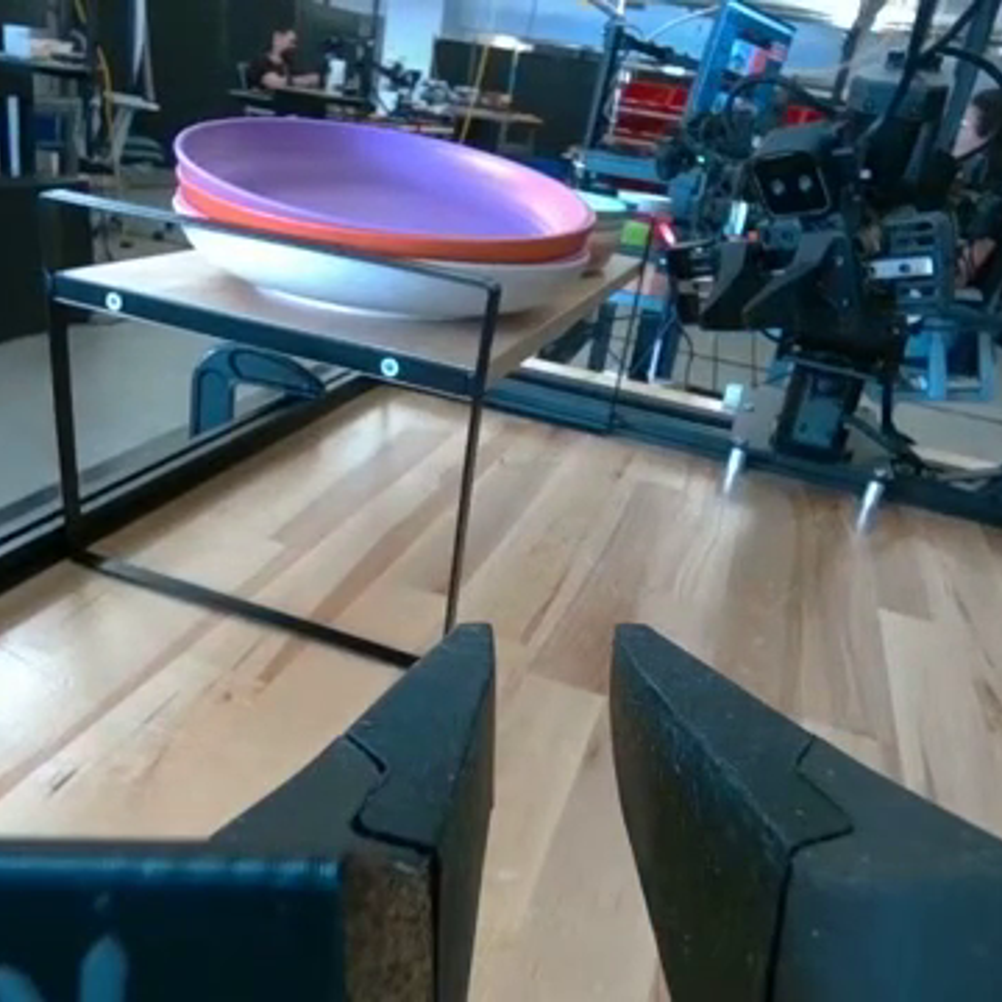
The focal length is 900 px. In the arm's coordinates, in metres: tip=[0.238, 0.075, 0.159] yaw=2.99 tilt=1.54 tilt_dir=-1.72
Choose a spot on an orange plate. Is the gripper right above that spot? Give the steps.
Orange plate: pixel (399, 246)
Spot straight below the gripper: below the picture
Error right in the picture ~ -0.046 m
Error up in the picture ~ 0.270 m
Picture right, in the arm's axes = (cos(yaw), sin(yaw)) = (cos(2.99), sin(2.99)) = (-0.989, 0.151)
Picture up, in the arm's axes = (-sin(yaw), cos(yaw)) = (-0.151, -0.989)
Move = error right * picture right + error up * picture up = -0.046 * (-0.989, 0.151) + 0.270 * (-0.151, -0.989) = (0.005, -0.274) m
Target = tip + move = (0.238, 0.075) + (0.005, -0.274) = (0.243, -0.199) m
Distance to move = sqrt(0.005**2 + (-0.274)**2) = 0.274 m
Lined up (within 0.02 m)? 0.274 >= 0.02, so no
